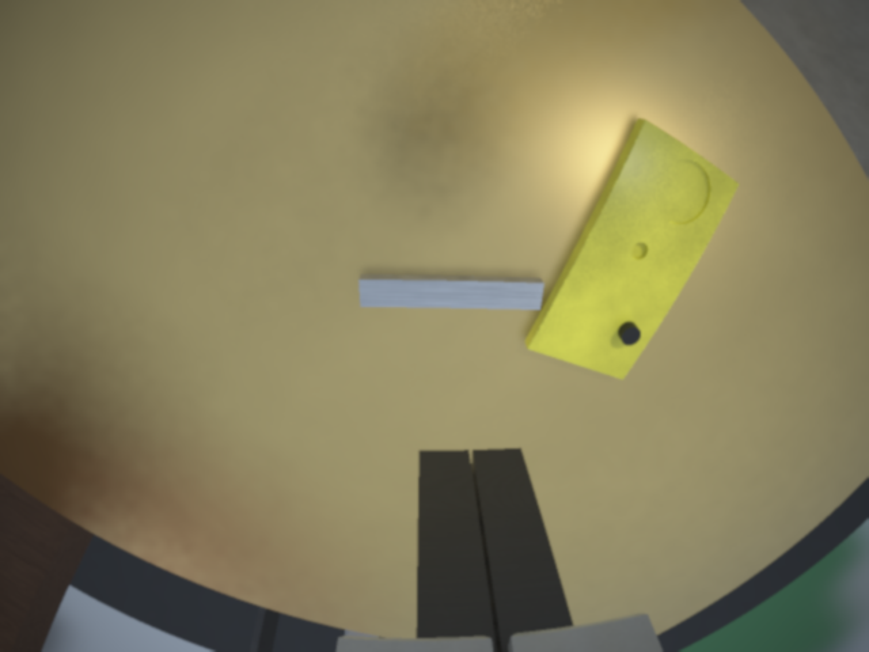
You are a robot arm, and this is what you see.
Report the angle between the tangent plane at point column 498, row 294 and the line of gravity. ~90°
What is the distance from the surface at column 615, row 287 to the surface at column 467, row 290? ~4 inches
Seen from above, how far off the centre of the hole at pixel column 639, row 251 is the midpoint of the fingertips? ~5 inches
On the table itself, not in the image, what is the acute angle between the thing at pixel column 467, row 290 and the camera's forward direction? ~88°
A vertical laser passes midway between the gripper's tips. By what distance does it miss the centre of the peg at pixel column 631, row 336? ~6 inches
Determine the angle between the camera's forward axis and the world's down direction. ~31°
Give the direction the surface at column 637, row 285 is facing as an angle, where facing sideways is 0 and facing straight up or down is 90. ~90°
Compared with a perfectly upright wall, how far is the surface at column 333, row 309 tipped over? ~90°
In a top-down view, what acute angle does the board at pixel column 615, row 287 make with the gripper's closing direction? ~70°
